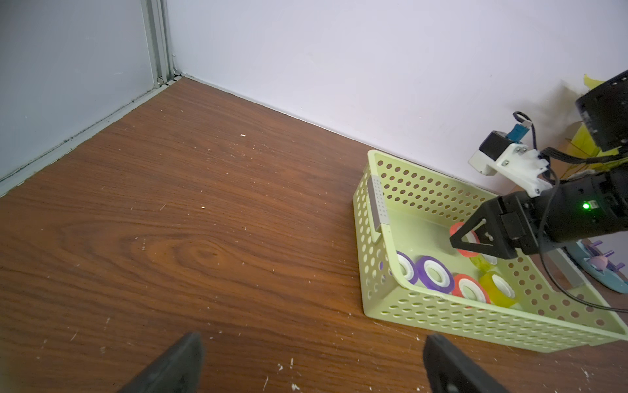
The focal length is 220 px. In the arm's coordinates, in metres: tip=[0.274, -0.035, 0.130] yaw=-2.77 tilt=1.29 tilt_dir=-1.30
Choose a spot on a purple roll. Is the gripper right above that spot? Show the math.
Purple roll: pixel (432, 273)
Spot straight below the gripper: (264, 390)
Offset right in the picture ≈ 0.218 m
Offset up in the picture ≈ 0.133 m
Picture right, in the arm's axes = (cos(yaw), sin(yaw)) = (cos(-2.77), sin(-2.77)) = (-0.932, -0.363)
Picture up, in the arm's axes = (-sin(yaw), cos(yaw)) = (0.363, -0.932)
Move = offset right · picture right + offset up · picture up = 0.218 · (-0.932, -0.363) + 0.133 · (0.363, -0.932) = (-0.155, -0.203) m
New position = tip + move = (0.274, -0.035) + (-0.155, -0.203) = (0.119, -0.238) m
Distance to move = √((-0.155)² + (-0.203)²) = 0.255 m
Lined up (within 0.02 m)? 0.255 ≥ 0.02, so no
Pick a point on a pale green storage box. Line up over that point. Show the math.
Pale green storage box: pixel (428, 201)
Spot straight below the gripper: (264, 390)
Offset right in the picture ≈ 0.240 m
Offset up in the picture ≈ 0.251 m
Picture right, in the arm's axes = (cos(yaw), sin(yaw)) = (cos(-2.77), sin(-2.77)) = (-0.932, -0.363)
Picture up, in the arm's axes = (-sin(yaw), cos(yaw)) = (0.363, -0.932)
Move = offset right · picture right + offset up · picture up = 0.240 · (-0.932, -0.363) + 0.251 · (0.363, -0.932) = (-0.133, -0.321) m
New position = tip + move = (0.274, -0.035) + (-0.133, -0.321) = (0.141, -0.356) m
Distance to move = √((-0.133)² + (-0.321)²) = 0.347 m
Lined up before the move (within 0.02 m)? 0.347 ≥ 0.02, so no
